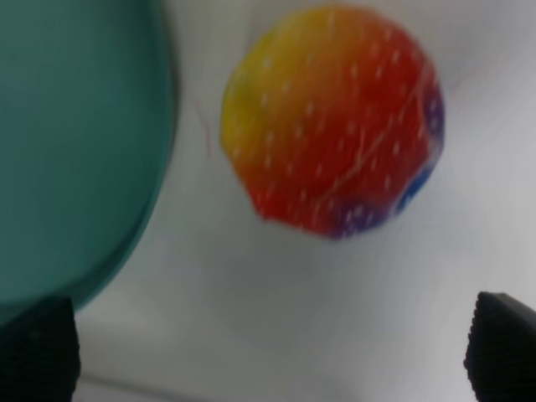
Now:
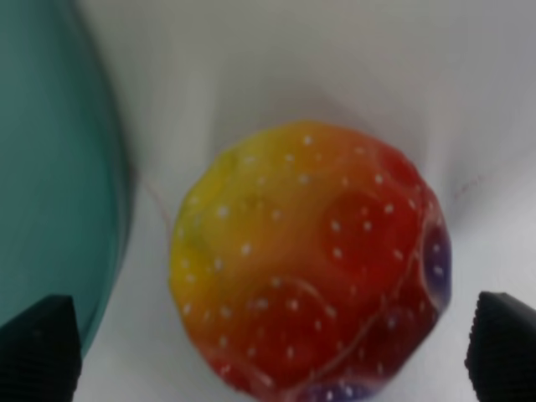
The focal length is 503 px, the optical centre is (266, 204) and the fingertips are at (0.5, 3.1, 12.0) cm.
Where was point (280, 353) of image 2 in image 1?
[312, 168]
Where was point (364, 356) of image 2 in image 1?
[376, 168]
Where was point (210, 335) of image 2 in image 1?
[256, 162]
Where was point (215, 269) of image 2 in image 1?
[261, 107]
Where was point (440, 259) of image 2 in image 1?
[436, 113]
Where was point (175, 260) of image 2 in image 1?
[226, 119]
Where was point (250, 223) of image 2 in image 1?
[288, 68]
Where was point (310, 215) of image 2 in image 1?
[334, 61]
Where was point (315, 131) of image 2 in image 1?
[337, 11]
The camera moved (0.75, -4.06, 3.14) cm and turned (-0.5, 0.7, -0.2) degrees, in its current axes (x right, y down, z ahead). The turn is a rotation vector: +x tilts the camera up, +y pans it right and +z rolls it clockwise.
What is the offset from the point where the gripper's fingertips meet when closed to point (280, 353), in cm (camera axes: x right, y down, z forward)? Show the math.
Same point in image 1: (312, 168)
Lens distortion: small
Corrected for the turn = (312, 168) rotated by (0.5, -0.7, 0.2) degrees = (306, 164)
Parallax in y = 164 - 353 = -189 px
Pixels from centre = 164 - 204 = -40 px
Depth = (focal length · move down - pixels from centre · move ahead) / parallax = (503 · (-4.06) - (-40) · 3.14) / (-189) = (-2042.18 - (-125.6)) / (-189) = -1916.58 / (-189) = 10.1 cm
Right of the camera = (x - centre x) · depth / focal length = (280 - 266) · 10.1 / 503 = 0.3 cm
Down from the camera = (y - centre y) · depth / focal length = (353 - 204) · 10.1 / 503 = 3.0 cm
Offset = (right, down, depth) - fingertips = (0.3, 3.0, 10.1) - (0.5, 3.1, 12.0) = (-0.2, -0.1, -1.9) cm
Between the fingers? yes
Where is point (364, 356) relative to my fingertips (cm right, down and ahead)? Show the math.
Same point in image 1: (376, 168)
Lens distortion: small
Corrected for the turn = (376, 168) rotated by (0.5, -0.7, 0.2) degrees = (370, 164)
Parallax in y = 164 - 356 = -192 px
Pixels from centre = 164 - 204 = -40 px
Depth = (focal length · move down - pixels from centre · move ahead) / parallax = (503 · (-4.06) - (-40) · 3.14) / (-192) = (-2042.18 - (-125.6)) / (-192) = -1916.58 / (-192) = 10.0 cm
Right of the camera = (x - centre x) · depth / focal length = (364 - 266) · 10.0 / 503 = 1.9 cm
Down from the camera = (y - centre y) · depth / focal length = (356 - 204) · 10.0 / 503 = 3.0 cm
Offset = (right, down, depth) - fingertips = (1.9, 3.0, 10.0) - (0.5, 3.1, 12.0) = (1.4, -0.1, -2.0) cm
Between the fingers? yes
